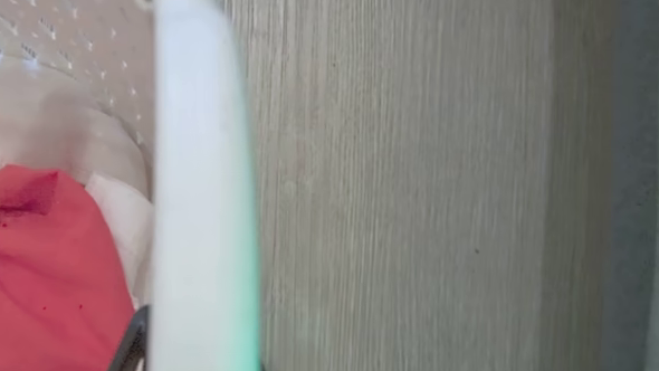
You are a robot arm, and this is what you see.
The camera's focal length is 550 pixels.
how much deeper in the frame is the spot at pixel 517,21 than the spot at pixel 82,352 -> Approximately 162 millimeters
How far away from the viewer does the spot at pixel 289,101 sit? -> Approximately 316 millimeters
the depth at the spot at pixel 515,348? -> Approximately 312 millimeters
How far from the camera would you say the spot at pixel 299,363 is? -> Approximately 299 millimeters
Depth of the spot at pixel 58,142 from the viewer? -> Approximately 195 millimeters
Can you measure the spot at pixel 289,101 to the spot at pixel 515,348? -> Approximately 175 millimeters
